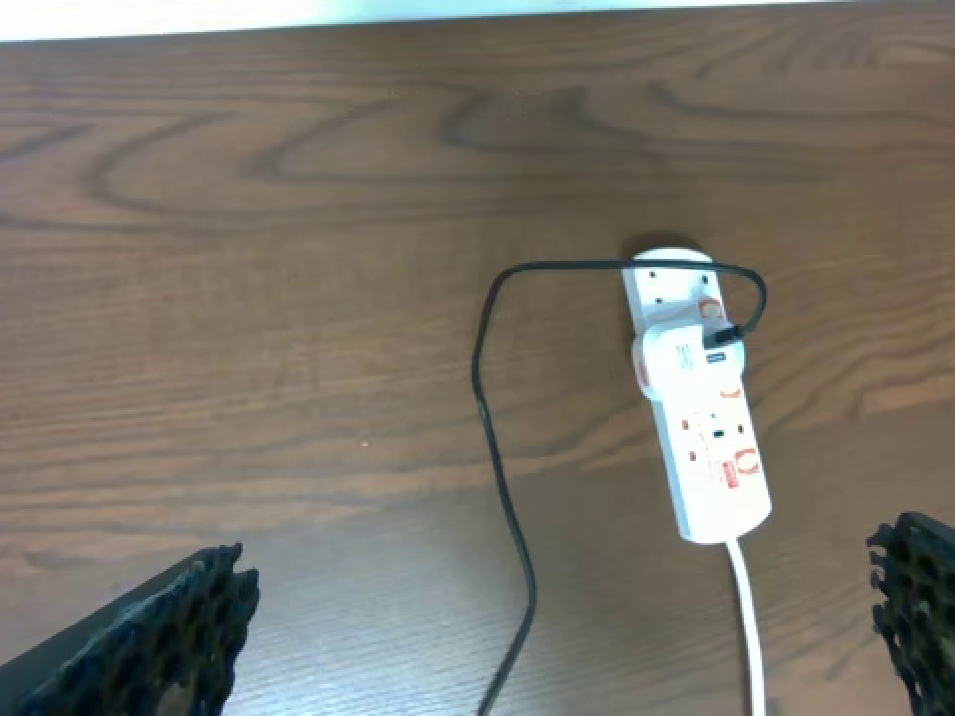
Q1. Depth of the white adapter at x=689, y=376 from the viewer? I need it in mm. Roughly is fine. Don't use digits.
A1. four hundred seventeen millimetres

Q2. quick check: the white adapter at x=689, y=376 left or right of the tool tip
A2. right

